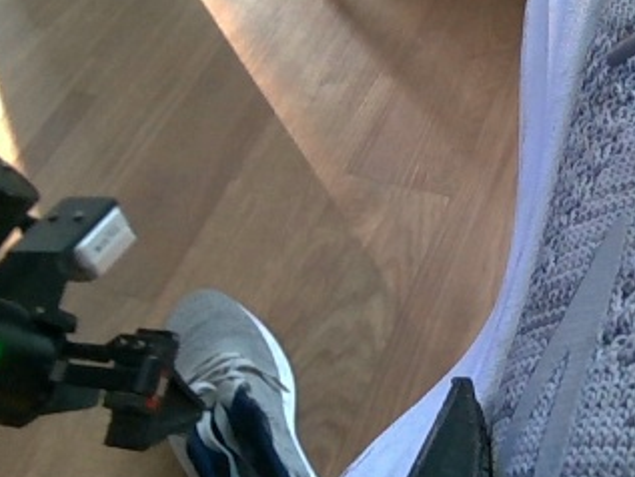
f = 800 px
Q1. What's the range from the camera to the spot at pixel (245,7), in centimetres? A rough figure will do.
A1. 97 centimetres

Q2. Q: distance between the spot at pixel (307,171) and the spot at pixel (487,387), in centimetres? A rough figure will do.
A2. 70 centimetres

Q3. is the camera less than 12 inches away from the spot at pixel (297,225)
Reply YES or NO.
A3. NO

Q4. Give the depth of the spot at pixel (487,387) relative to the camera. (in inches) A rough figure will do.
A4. 4 inches

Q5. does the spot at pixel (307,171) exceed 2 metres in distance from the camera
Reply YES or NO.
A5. NO

